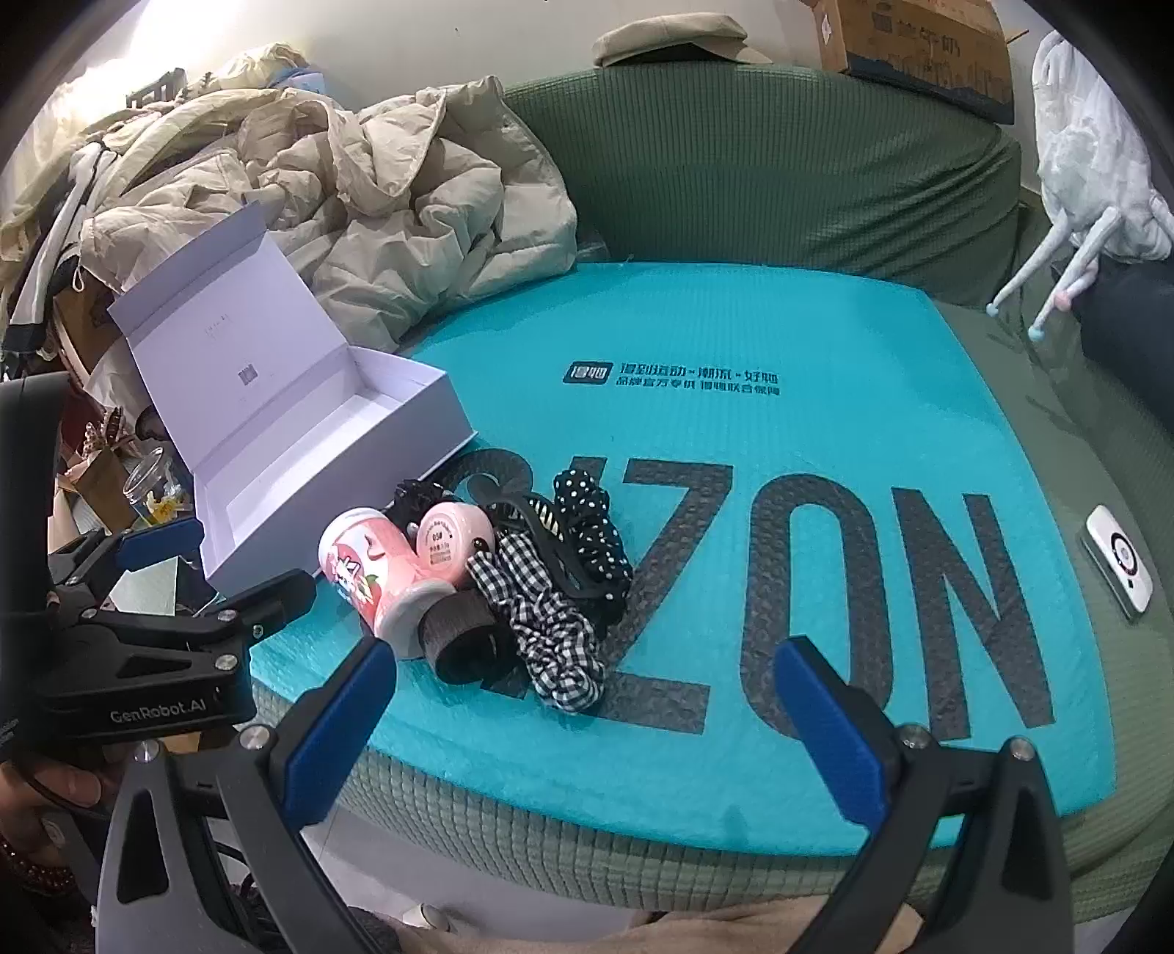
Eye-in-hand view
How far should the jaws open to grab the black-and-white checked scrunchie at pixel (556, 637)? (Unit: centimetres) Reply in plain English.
About 3.1 cm, judging by the image.

